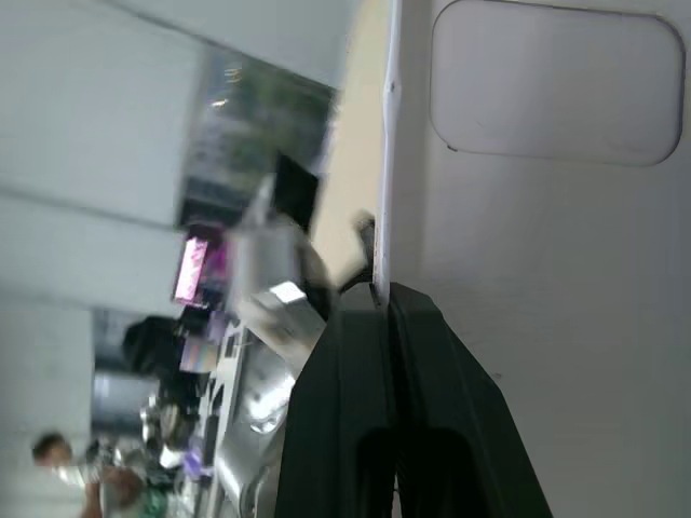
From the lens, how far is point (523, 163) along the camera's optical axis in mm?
117

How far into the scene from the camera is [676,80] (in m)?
0.13

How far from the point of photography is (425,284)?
0.11 metres

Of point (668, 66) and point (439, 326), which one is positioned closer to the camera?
point (439, 326)

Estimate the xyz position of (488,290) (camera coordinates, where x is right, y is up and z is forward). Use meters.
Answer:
(0.038, -0.008, 0.108)

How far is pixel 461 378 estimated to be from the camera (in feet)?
0.21

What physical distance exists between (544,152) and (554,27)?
0.04m

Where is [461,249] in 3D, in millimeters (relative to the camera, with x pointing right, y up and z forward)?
(32, 2, 111)

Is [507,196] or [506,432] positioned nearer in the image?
[506,432]

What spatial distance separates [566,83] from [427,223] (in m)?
0.06

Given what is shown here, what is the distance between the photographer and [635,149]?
0.12 m

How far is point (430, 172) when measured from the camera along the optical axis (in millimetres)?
114

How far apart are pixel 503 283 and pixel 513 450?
0.187 ft

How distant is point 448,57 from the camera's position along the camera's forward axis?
119 millimetres

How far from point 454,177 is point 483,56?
0.04m

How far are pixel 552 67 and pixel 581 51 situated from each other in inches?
0.44

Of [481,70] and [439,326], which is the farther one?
[481,70]

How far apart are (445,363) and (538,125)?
8.5cm

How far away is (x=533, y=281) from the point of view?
4.32 inches

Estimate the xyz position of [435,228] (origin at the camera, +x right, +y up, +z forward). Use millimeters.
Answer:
(25, 8, 111)

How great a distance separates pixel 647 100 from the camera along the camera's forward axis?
0.410 ft
